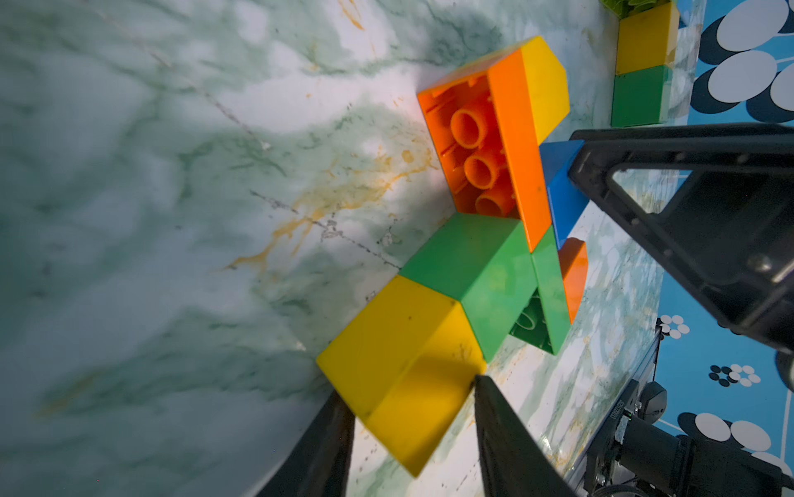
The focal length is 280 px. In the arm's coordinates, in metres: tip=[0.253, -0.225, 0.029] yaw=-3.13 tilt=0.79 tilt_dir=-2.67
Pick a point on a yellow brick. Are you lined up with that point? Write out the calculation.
Yellow brick: pixel (386, 345)
Where the gripper would land if lowered straight down: (409, 391)
Error right in the image ≈ -0.011 m
Error up in the image ≈ 0.021 m
Image right, in the arm's axes = (cos(yaw), sin(yaw)) = (cos(-3.13), sin(-3.13)) = (-1.000, -0.012)
Image up, in the arm's axes = (-sin(yaw), cos(yaw)) = (0.012, -1.000)
Move = error right × image right + error up × image up = -0.011 × (-1.000, -0.012) + 0.021 × (0.012, -1.000) = (0.011, -0.021) m
New position = tip + move = (0.253, -0.225) + (0.011, -0.021) = (0.264, -0.246) m
Distance to move = √(0.011² + (-0.021)²) = 0.024 m
Lined up (within 0.02 m)? 0.024 ≥ 0.02, so no
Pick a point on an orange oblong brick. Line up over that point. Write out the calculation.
Orange oblong brick: pixel (515, 142)
Where the gripper would land if lowered straight down: (409, 391)
Error right in the image ≈ 0.033 m
Error up in the image ≈ 0.079 m
Image right, in the arm's axes = (cos(yaw), sin(yaw)) = (cos(-3.13), sin(-3.13)) = (-1.000, -0.012)
Image up, in the arm's axes = (-sin(yaw), cos(yaw)) = (0.012, -1.000)
Move = error right × image right + error up × image up = 0.033 × (-1.000, -0.012) + 0.079 × (0.012, -1.000) = (-0.032, -0.079) m
New position = tip + move = (0.253, -0.225) + (-0.032, -0.079) = (0.221, -0.304) m
Distance to move = √((-0.032)² + (-0.079)²) = 0.085 m
Lined up before moving (within 0.02 m)? 0.085 ≥ 0.02, so no
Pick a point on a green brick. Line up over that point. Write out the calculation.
Green brick: pixel (472, 267)
Where the gripper would land if lowered straight down: (409, 391)
Error right in the image ≈ 0.018 m
Error up in the image ≈ 0.040 m
Image right, in the arm's axes = (cos(yaw), sin(yaw)) = (cos(-3.13), sin(-3.13)) = (-1.000, -0.012)
Image up, in the arm's axes = (-sin(yaw), cos(yaw)) = (0.012, -1.000)
Move = error right × image right + error up × image up = 0.018 × (-1.000, -0.012) + 0.040 × (0.012, -1.000) = (-0.018, -0.040) m
New position = tip + move = (0.253, -0.225) + (-0.018, -0.040) = (0.235, -0.265) m
Distance to move = √((-0.018)² + (-0.040)²) = 0.044 m
Lined up before moving (within 0.02 m)? 0.044 ≥ 0.02, so no
